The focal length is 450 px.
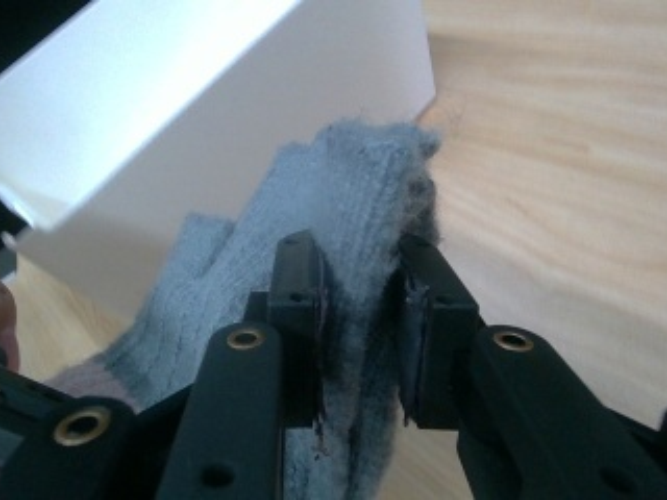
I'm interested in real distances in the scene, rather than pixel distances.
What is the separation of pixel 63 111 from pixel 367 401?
1.228ft

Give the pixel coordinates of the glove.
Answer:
(336, 176)

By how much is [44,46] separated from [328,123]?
22.9 cm

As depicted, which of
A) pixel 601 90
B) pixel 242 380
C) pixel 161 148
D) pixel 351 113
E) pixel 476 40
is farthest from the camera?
pixel 476 40

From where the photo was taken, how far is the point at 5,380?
3.93 inches

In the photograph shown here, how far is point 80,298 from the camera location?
360 mm

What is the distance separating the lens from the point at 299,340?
0.07m

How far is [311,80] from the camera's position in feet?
0.85

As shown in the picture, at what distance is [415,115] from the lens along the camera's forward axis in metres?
0.36

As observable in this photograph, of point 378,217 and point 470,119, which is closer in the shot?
point 378,217

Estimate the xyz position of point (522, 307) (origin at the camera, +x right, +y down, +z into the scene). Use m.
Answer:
(0.103, 0.032, 0.255)

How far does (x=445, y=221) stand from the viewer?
0.30 m

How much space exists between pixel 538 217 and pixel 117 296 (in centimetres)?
24.6

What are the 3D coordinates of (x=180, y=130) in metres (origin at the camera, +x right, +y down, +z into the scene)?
(-0.073, -0.057, 0.211)

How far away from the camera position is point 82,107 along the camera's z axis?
0.36 metres

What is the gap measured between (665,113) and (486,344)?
0.31 meters

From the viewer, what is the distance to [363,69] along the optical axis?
28.9 centimetres

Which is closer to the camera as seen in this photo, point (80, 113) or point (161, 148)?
point (161, 148)
